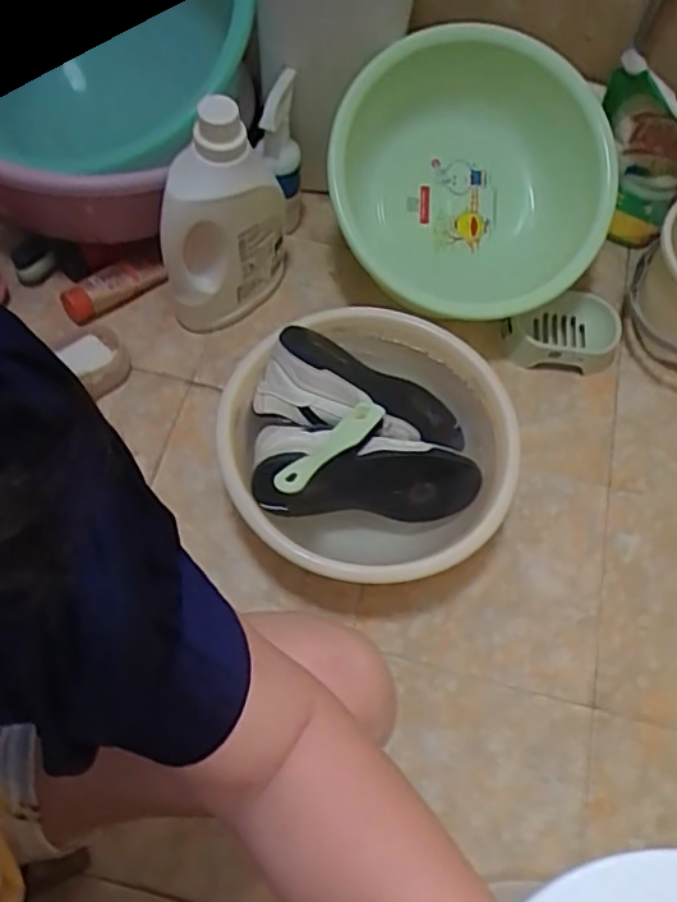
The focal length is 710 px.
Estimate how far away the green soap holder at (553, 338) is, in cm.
104.3
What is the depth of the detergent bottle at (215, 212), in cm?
87.8
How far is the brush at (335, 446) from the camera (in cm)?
76.4
